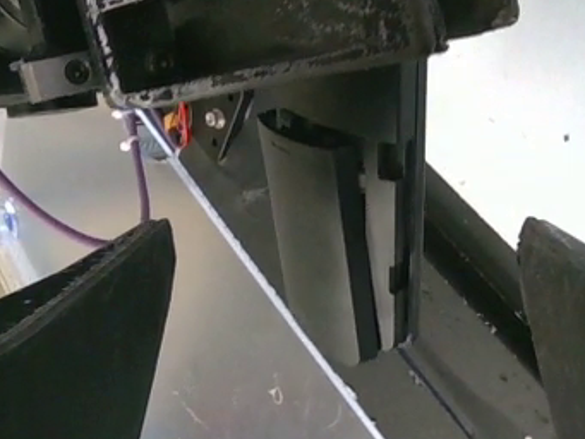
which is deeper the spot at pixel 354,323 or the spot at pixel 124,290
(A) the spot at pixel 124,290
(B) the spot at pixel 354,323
B
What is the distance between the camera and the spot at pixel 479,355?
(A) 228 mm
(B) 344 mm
B
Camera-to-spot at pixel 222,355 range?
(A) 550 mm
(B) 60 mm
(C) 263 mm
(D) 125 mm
A
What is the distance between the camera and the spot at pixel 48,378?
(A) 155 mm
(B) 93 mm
B
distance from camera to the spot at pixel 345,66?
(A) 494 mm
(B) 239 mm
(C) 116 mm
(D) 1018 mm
C
